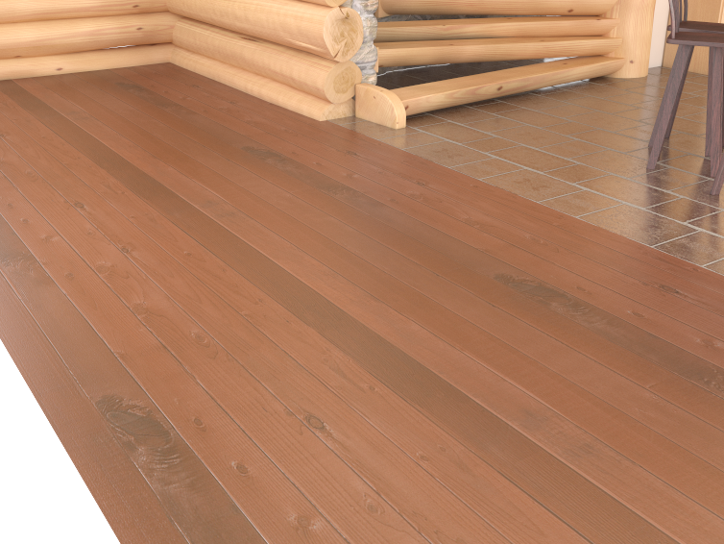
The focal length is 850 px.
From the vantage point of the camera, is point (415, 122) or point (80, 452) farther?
point (415, 122)

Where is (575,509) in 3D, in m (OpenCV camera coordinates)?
(0.64, 0.71, 2.59)

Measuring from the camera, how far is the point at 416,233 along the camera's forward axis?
4.61 m

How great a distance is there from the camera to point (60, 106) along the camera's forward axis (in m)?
7.22

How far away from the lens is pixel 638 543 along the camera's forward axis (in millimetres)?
2467

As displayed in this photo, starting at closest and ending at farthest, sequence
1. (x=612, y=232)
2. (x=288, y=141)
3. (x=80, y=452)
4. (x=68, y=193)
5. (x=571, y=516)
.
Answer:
(x=571, y=516) → (x=80, y=452) → (x=612, y=232) → (x=68, y=193) → (x=288, y=141)

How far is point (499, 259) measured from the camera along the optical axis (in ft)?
14.1

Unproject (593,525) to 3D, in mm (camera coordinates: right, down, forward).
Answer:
(679, 740, 2535)

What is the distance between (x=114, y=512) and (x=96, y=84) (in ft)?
20.6

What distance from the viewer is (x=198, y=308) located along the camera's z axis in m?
3.78

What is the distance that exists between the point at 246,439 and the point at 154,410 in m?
0.39

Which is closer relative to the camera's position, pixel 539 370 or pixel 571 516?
pixel 571 516

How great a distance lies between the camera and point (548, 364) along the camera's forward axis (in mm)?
3363

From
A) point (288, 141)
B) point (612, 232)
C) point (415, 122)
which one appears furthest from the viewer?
point (415, 122)

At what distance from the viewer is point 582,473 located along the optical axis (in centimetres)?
275

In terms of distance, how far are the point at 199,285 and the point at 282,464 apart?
1.43 m

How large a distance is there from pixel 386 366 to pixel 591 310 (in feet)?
3.42

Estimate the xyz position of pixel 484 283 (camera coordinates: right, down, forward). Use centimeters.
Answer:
(58, 5, 404)

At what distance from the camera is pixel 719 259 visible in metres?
4.32

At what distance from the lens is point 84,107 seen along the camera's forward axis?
7190 mm

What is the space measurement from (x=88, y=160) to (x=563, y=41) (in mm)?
4527

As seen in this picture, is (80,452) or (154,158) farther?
(154,158)

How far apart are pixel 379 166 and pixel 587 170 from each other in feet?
4.50
